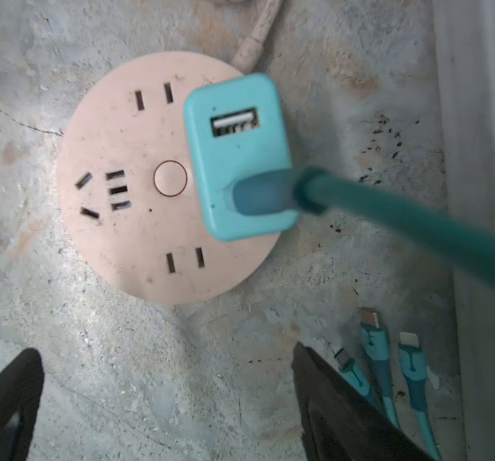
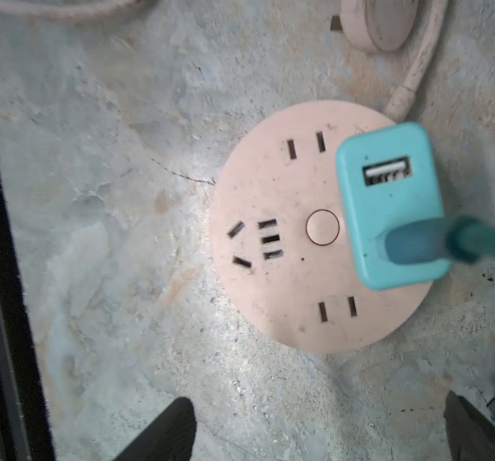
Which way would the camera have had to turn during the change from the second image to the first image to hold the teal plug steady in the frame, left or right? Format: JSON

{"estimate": "left"}

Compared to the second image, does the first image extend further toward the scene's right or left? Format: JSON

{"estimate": "right"}

